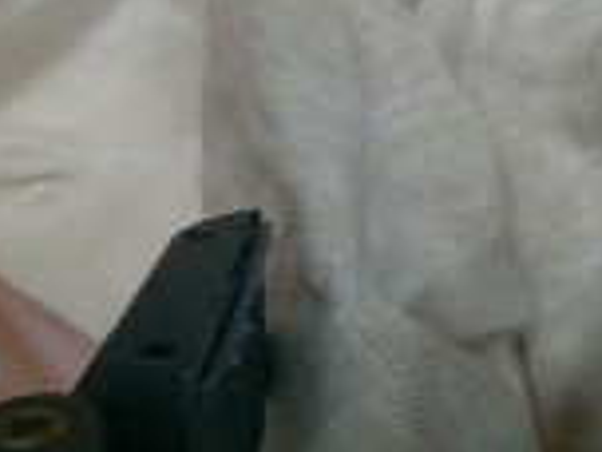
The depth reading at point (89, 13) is 5.8 inches.
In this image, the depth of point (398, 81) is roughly 4.3 inches.
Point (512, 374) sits 5.1 inches from the camera.
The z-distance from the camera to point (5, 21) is 5.8 inches.
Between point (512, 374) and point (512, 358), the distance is 0.1 inches.
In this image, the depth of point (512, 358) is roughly 5.1 inches.
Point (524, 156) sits 5.4 inches from the camera.
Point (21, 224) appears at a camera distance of 5.8 inches.
